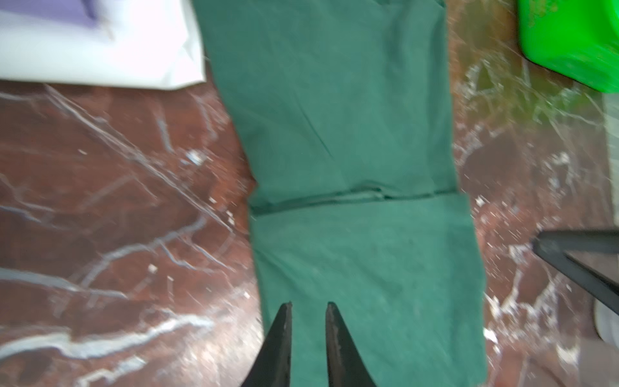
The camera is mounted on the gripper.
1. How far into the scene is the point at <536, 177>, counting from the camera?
It's 33 cm away.
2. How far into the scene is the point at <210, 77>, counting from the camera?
It's 17 cm away.
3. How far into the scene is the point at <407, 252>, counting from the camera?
It's 22 cm away.
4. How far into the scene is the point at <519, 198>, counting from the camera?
It's 31 cm away.
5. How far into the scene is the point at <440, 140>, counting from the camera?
It's 25 cm away.
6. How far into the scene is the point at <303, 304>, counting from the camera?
It's 18 cm away.
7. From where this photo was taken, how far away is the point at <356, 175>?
The point at <356, 175> sits about 20 cm away.
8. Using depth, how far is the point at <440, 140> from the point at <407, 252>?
It's about 13 cm.
